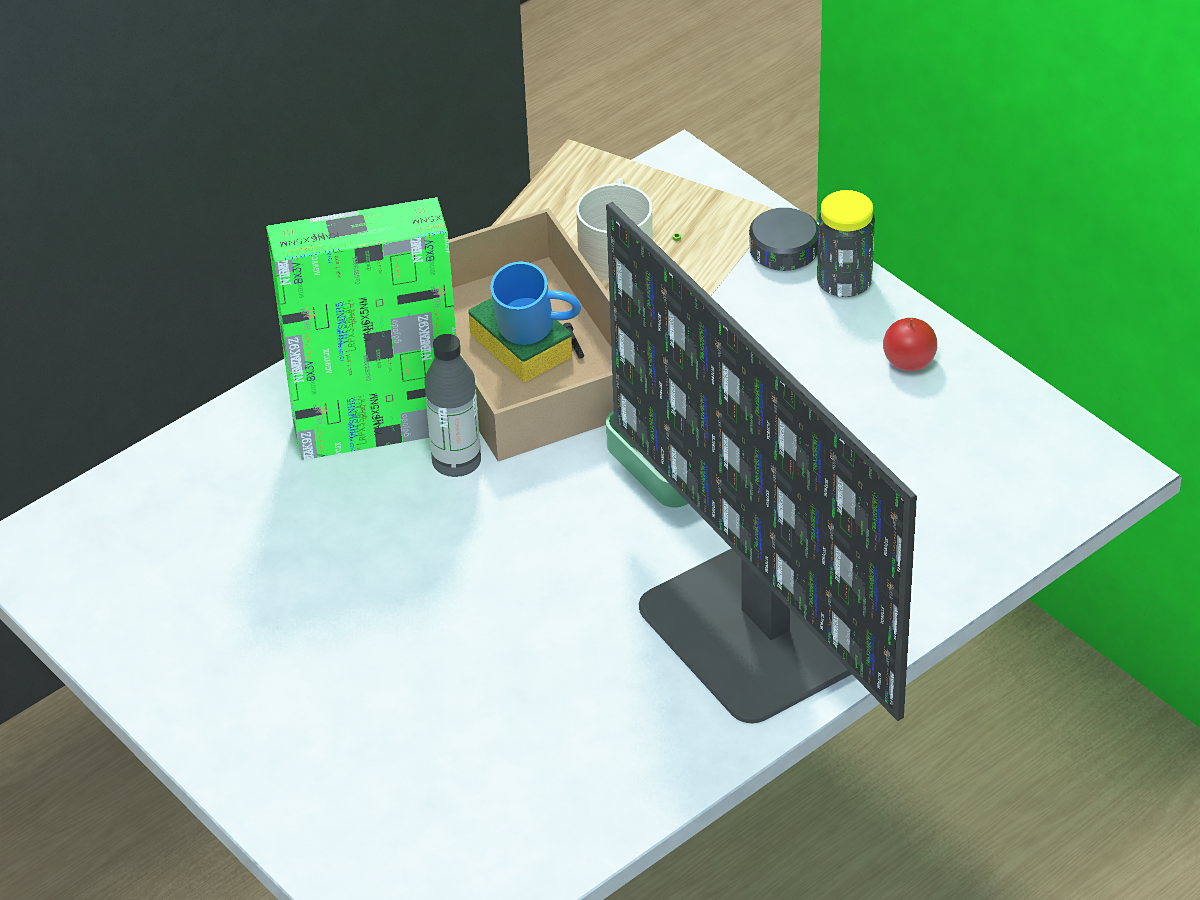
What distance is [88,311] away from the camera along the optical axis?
397.1 centimetres

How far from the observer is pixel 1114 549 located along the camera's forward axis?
4.172m

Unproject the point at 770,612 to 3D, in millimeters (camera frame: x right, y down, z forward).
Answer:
(181, 173, 3348)

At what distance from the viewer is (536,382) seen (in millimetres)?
3683

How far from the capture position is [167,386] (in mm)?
4145

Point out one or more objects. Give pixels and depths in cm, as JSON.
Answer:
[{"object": "monitor", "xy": [762, 496], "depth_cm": 322.0}, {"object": "jar", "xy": [845, 243], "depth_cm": 371.2}]

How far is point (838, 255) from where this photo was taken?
3727 millimetres

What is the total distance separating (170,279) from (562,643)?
36.41 inches

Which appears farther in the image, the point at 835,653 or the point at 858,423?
the point at 858,423

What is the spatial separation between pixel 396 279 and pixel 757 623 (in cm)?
54.5

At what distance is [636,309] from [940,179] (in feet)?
2.938

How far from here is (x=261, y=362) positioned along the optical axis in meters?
4.246

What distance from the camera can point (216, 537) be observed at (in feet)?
11.566

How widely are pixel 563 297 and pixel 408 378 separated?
0.678ft

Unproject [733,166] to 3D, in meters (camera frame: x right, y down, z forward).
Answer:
(0.168, -0.356, 3.959)

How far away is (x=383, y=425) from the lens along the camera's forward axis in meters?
3.598

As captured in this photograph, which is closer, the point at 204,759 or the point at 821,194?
the point at 204,759

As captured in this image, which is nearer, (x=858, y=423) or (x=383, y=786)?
(x=383, y=786)
